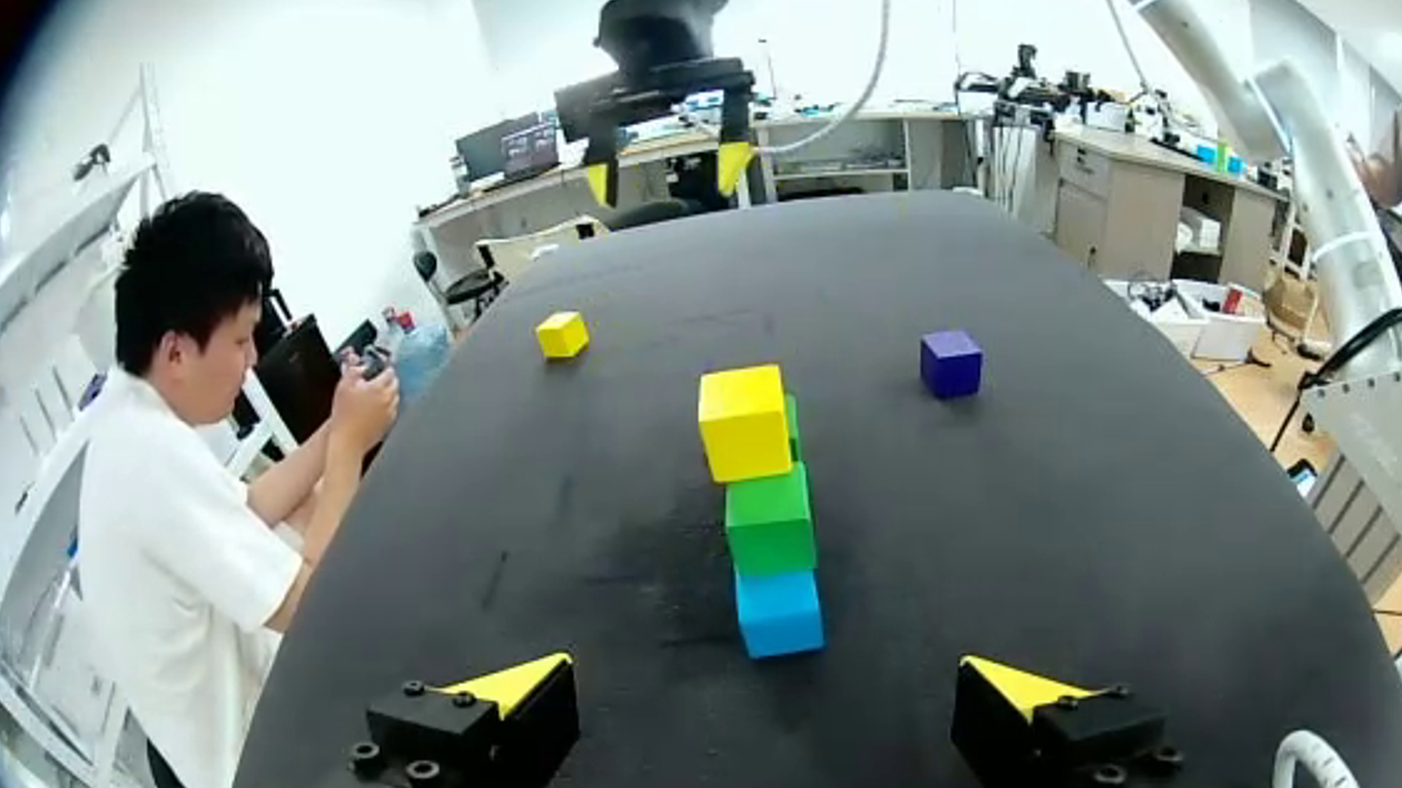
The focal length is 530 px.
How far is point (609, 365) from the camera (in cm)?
40.5
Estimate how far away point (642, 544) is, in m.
0.26
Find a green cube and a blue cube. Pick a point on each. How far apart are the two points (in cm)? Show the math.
Green cube: at (769, 524), depth ≈ 18.3 cm
Blue cube: at (779, 609), depth ≈ 19.0 cm
Offset across the image ≈ 3.3 cm
Depth offset = 19.0 - 18.3 = 0.7 cm
Distance = √(offset across the image² + depth offset²) = √(3.3² + 0.7²) = 3.4 cm
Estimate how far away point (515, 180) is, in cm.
216.0
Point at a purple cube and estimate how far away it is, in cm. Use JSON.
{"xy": [951, 360], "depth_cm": 29.7}
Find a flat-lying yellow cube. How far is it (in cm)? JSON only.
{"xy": [565, 335], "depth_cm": 41.5}
